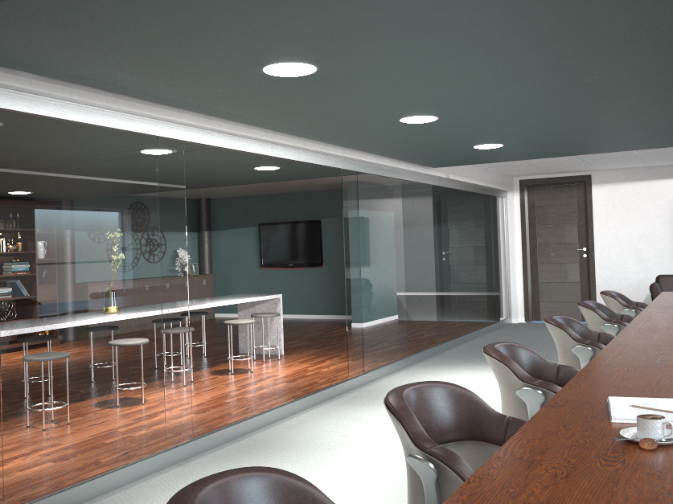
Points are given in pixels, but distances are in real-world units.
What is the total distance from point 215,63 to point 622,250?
8.31 metres

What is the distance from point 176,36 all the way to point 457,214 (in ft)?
20.8

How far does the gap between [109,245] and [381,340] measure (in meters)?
3.43

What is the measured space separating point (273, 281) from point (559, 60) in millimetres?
9907

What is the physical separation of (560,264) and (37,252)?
8540 millimetres

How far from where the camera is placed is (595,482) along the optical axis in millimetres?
1456

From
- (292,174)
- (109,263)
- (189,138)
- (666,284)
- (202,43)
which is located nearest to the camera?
(202,43)

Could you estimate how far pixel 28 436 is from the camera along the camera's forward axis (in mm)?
3286

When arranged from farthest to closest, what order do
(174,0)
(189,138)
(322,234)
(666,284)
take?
1. (322,234)
2. (666,284)
3. (189,138)
4. (174,0)

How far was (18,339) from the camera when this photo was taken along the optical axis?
325cm

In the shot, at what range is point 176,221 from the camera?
421 centimetres

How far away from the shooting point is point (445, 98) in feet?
13.2

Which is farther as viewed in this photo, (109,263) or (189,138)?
(189,138)

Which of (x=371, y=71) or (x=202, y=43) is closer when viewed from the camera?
(x=202, y=43)

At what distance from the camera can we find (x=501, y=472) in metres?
1.55

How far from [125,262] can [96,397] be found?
71 centimetres

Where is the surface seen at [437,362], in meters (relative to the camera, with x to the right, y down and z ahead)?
(1.04, 1.13, 7.31)

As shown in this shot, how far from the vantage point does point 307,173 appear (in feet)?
25.4

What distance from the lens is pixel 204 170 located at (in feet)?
23.6

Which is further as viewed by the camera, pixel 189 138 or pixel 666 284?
pixel 666 284

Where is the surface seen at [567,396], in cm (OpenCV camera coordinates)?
(73, 46, 226)

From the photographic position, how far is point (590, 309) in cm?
493

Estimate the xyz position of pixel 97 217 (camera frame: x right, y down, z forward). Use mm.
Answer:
(-1225, -178, 3670)
